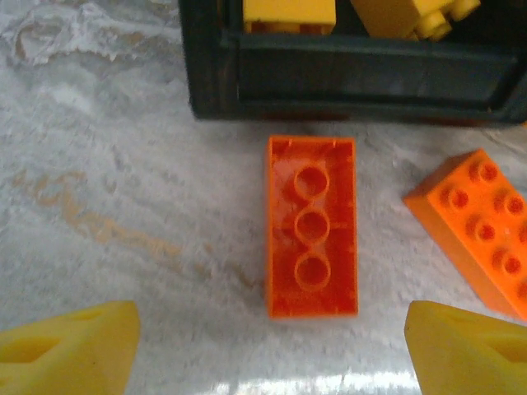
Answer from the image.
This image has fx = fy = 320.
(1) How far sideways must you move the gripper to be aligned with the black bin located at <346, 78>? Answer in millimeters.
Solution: Right: 24 millimeters.
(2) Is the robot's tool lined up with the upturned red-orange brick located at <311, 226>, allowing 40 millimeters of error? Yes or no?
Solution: Yes.
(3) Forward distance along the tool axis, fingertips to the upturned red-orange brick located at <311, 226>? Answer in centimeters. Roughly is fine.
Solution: Around 3 centimeters.
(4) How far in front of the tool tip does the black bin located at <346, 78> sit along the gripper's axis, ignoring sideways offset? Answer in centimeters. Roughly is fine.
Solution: Around 4 centimeters.
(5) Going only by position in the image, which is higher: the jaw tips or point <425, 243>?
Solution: Point <425, 243>.
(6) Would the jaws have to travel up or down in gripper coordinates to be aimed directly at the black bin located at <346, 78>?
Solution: Up.
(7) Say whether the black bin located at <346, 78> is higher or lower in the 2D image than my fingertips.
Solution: Higher.
